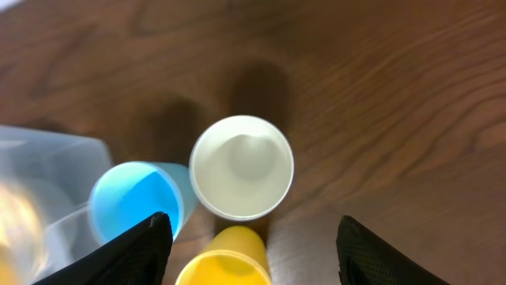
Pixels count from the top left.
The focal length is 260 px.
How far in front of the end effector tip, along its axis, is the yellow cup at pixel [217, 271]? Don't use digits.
one hundred thirteen millimetres
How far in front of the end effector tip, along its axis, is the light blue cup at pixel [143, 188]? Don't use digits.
one hundred forty-seven millimetres
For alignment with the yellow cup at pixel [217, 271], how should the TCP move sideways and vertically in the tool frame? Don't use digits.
thirty-six millimetres left, one hundred sixty-two millimetres down
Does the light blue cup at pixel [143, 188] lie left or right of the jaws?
left
